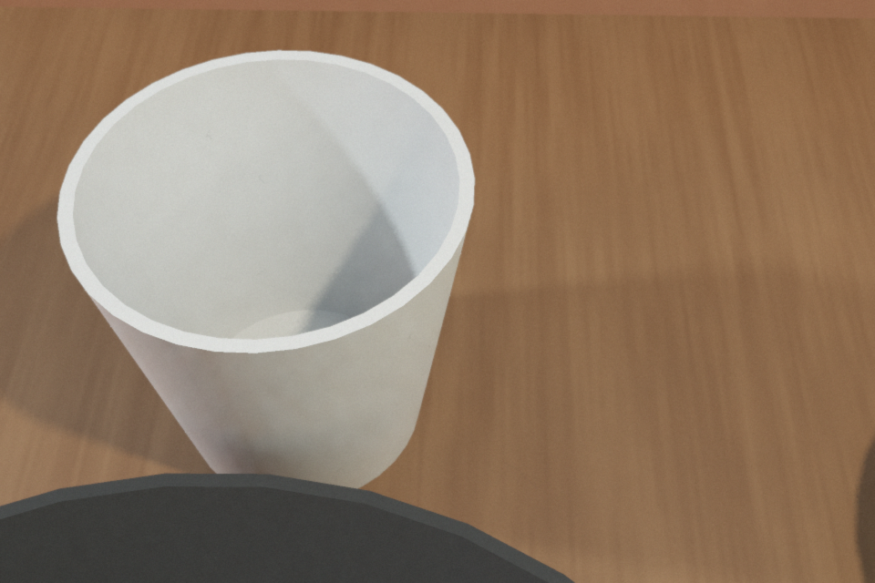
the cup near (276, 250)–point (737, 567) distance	13.6cm
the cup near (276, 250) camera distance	29.8cm
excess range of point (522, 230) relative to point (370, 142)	6.5cm
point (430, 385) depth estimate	30.2cm
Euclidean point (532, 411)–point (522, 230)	6.2cm
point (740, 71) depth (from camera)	37.8cm
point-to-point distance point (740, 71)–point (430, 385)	15.8cm
